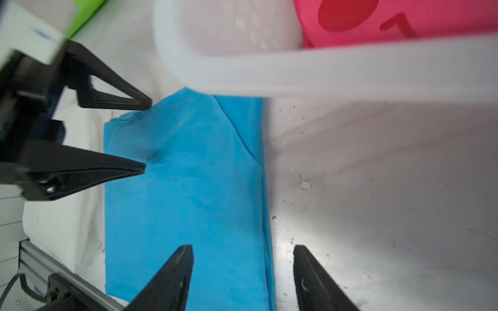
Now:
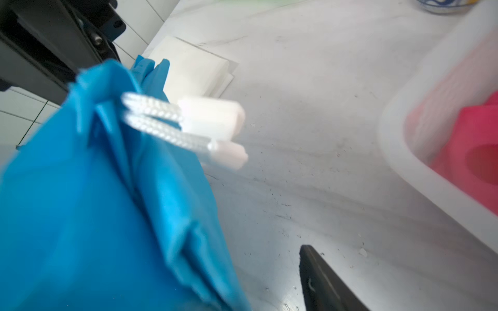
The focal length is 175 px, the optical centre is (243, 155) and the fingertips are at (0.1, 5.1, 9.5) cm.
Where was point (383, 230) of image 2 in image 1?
[307, 147]
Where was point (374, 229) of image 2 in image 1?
[300, 153]
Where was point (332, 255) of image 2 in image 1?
[283, 212]
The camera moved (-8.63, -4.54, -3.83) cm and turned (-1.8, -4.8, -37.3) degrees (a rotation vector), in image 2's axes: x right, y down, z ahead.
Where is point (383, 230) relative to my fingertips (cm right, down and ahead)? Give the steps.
Same point in image 1: (307, 147)
Lens distortion: small
Without the rotation = (307, 147) rotated by (1.8, 4.8, 37.3) degrees = (316, 188)
Parallax in x = 316 − 383 = -67 px
Pixels from centre = 316 − 243 = 73 px
Depth = (focal length × move right − pixels from centre × move ahead) / parallax = (175 × (-8.63) − 73 × (-3.83)) / (-67) = (-1510.25 − (-279.59)) / (-67) = -1230.66 / (-67) = 18.4 cm
Right of the camera ≈ 14.8 cm
Down from the camera ≈ 7.3 cm
Offset = (right, down, depth) − fingertips = (14.8, 7.3, 18.4) − (0.1, 5.1, 9.5) = (14.7, 2.2, 8.9) cm
Between the fingers? no
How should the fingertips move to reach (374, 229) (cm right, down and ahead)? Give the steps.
Same point in image 1: (300, 153)
Lens distortion: small
Without the rotation = (300, 153) rotated by (1.8, 4.8, 37.3) degrees = (306, 188)
Parallax in x = 306 − 374 = -68 px
Pixels from centre = 306 − 243 = 63 px
Depth = (focal length × move right − pixels from centre × move ahead) / parallax = (175 × (-8.63) − 63 × (-3.83)) / (-68) = (-1510.25 − (-241.29)) / (-68) = -1268.96 / (-68) = 18.7 cm
Right of the camera ≈ 14.1 cm
Down from the camera ≈ 7.4 cm
Offset = (right, down, depth) − fingertips = (14.1, 7.4, 18.7) − (0.1, 5.1, 9.5) = (14.0, 2.3, 9.2) cm
Between the fingers? no
